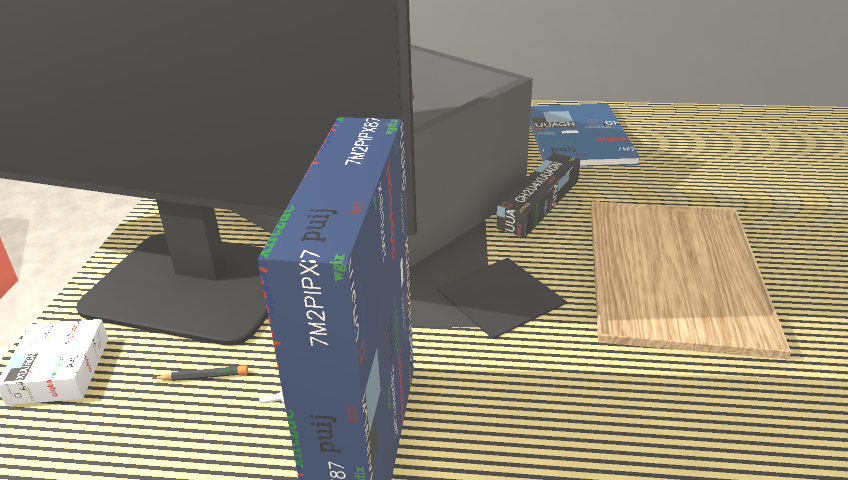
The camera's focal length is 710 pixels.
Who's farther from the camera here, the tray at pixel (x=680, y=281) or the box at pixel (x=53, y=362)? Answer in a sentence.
Comparing the tray at pixel (x=680, y=281) with the box at pixel (x=53, y=362), the object at greater depth is the tray.
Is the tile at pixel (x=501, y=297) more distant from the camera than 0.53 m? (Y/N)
Y
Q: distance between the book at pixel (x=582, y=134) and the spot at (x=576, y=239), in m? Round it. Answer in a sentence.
The actual distance between the book at pixel (x=582, y=134) and the spot at (x=576, y=239) is close to 0.29 m.
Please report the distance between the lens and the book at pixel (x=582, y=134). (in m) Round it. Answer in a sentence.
Judging by eye, the book at pixel (x=582, y=134) is 1.13 m from the camera.
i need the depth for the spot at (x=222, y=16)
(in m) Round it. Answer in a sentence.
The camera sees the spot at (x=222, y=16) at a depth of 0.63 m.
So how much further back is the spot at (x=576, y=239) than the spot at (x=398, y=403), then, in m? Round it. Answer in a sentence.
The depth gap between the spot at (x=398, y=403) and the farther spot at (x=576, y=239) is 0.28 m.
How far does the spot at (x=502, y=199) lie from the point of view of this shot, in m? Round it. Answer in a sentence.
Along the camera's viewing axis, the spot at (x=502, y=199) is 0.96 m out.
